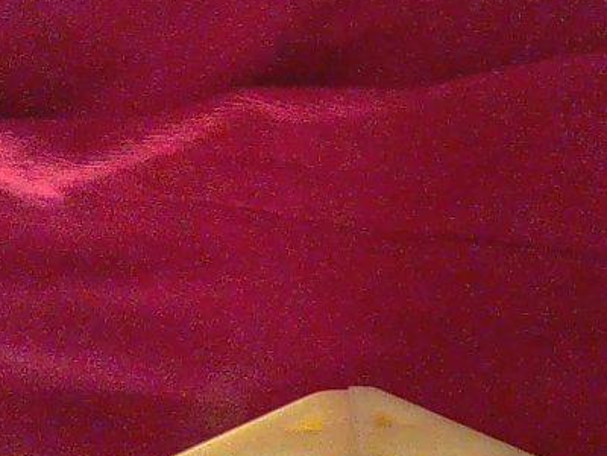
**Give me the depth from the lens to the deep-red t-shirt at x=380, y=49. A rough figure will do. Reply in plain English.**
Maybe 90 mm.

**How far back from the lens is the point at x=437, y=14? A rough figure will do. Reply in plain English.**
Somewhere near 85 mm.

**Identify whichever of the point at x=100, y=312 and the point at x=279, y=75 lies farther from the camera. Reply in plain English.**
The more distant is the point at x=100, y=312.

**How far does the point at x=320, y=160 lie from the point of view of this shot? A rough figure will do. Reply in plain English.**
The depth is 95 mm.

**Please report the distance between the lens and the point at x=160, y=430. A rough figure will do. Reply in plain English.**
I'd say 127 mm.

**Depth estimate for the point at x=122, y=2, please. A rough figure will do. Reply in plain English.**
Looks like 102 mm.

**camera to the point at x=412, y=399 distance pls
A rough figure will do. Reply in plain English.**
111 mm, roughly.

